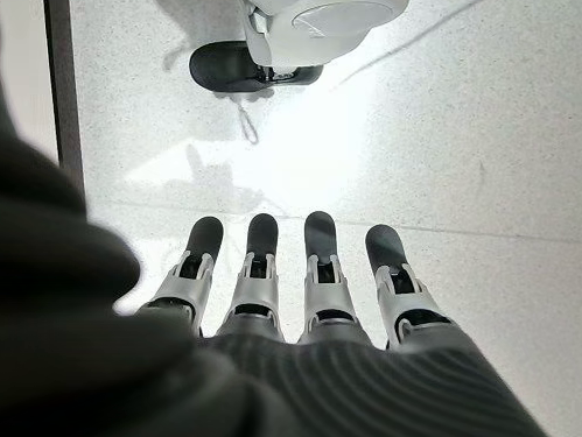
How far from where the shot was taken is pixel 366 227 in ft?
1.830

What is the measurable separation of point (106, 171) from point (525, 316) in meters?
0.705

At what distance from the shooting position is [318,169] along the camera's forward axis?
0.533 meters

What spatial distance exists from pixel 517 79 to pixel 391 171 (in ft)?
0.650

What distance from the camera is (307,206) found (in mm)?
548

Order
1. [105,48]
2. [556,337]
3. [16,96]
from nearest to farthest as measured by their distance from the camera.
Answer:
[16,96]
[105,48]
[556,337]

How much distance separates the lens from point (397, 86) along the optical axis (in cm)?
50.3

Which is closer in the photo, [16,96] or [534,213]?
[16,96]

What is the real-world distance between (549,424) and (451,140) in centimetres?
55.5

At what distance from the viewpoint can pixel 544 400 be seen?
0.634m

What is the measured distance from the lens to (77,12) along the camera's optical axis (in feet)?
1.474

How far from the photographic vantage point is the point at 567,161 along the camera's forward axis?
526mm

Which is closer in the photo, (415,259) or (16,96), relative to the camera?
(16,96)

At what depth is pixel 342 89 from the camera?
0.502 metres

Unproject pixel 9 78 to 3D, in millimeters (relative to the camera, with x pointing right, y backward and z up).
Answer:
(-284, -328, 142)

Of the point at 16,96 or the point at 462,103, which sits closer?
the point at 16,96

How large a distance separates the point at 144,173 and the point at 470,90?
1.585 ft

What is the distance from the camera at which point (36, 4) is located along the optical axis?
354 millimetres

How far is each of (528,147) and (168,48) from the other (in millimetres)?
525

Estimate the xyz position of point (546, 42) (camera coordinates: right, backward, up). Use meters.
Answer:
(0.333, -0.486, 0.230)

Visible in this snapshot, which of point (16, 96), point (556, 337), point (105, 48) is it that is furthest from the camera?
point (556, 337)

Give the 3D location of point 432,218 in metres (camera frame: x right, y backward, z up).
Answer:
(0.215, -0.553, -0.001)

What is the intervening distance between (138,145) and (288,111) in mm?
229
